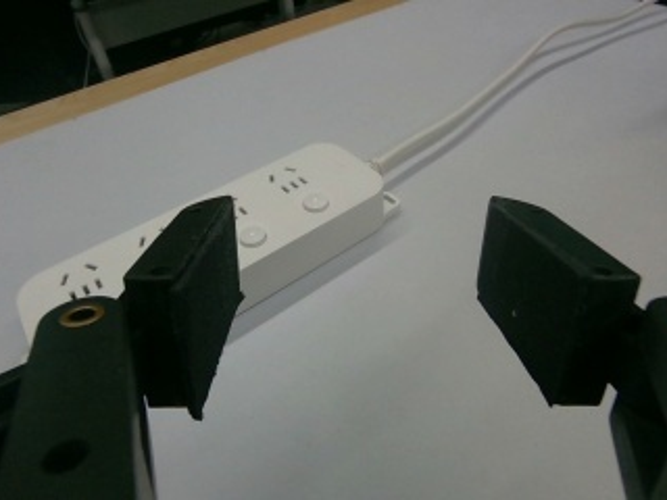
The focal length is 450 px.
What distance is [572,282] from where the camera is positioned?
0.077 metres

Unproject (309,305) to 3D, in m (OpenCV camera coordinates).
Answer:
(-0.013, 0.031, 0.252)

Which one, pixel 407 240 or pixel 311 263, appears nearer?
pixel 311 263

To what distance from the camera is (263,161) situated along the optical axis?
1.158 ft

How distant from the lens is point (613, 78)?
1.369 ft

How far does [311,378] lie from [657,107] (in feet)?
1.220

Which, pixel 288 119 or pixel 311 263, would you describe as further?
pixel 288 119

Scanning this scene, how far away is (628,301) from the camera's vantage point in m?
0.075

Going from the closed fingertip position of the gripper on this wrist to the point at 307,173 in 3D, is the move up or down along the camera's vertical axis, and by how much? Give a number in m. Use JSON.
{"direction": "up", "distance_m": 0.050}

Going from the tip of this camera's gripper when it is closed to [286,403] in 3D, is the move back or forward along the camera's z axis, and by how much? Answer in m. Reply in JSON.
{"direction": "forward", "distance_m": 0.101}

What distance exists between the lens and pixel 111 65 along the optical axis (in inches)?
77.54

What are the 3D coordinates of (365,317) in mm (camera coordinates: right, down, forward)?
(17, 37, 245)

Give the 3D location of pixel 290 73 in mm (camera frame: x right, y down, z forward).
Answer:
(-44, -179, 459)

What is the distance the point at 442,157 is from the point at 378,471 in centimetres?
23.3

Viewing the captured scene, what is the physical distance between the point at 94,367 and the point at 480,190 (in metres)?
0.291

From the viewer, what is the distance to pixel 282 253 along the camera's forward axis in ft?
0.797

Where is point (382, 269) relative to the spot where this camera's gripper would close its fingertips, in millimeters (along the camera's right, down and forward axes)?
(20, 10, 156)

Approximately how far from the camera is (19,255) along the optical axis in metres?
0.289

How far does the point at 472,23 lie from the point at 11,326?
1.764ft

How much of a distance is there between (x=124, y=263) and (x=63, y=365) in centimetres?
18.8

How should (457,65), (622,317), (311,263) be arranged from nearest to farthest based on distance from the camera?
(622,317)
(311,263)
(457,65)

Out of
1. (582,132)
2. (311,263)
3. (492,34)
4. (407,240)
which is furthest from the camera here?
(492,34)

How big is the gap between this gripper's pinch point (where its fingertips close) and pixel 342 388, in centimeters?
12.3

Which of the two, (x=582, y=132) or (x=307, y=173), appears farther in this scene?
(x=582, y=132)

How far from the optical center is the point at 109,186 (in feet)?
1.116

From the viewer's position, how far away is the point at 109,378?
0.060m

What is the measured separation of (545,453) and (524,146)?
23.5 cm
